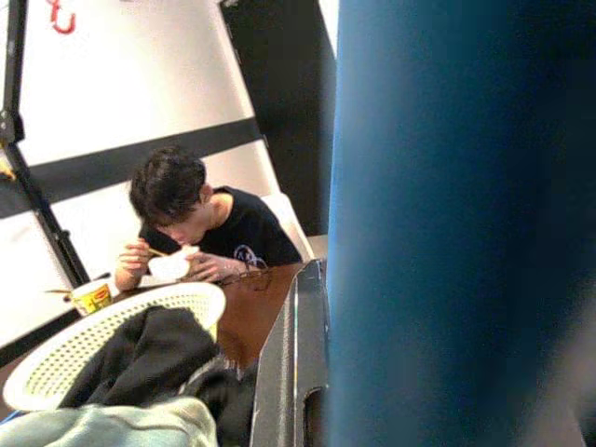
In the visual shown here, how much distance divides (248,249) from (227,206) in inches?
5.43

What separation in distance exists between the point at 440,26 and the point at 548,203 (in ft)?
0.155

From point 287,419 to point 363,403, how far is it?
0.65 inches

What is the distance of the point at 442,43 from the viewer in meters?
0.062

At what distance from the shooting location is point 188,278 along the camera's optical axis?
0.892m

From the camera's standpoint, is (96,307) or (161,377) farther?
(96,307)

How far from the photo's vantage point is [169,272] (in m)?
0.863

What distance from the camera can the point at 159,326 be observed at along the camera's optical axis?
42.0 cm

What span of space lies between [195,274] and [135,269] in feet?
0.566

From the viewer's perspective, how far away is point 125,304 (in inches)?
27.47

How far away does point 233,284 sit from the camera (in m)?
0.883

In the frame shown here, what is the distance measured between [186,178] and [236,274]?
0.874 feet

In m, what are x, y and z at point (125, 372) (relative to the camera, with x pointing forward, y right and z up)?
(0.392, -0.180, -0.162)

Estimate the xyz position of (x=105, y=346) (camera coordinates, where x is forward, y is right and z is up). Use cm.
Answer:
(42.2, -21.6, -14.6)

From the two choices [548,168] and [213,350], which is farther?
[213,350]

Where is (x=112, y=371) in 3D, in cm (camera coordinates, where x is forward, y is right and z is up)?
(40.4, -20.0, -16.5)

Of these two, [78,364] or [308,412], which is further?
[78,364]

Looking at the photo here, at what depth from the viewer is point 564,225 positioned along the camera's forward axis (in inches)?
2.68

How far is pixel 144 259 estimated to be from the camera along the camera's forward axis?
36.88 inches

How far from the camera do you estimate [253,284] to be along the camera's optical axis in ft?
2.782

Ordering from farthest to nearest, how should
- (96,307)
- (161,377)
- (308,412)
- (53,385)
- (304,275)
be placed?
(96,307) → (53,385) → (161,377) → (304,275) → (308,412)

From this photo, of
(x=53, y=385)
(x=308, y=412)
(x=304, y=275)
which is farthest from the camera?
(x=53, y=385)
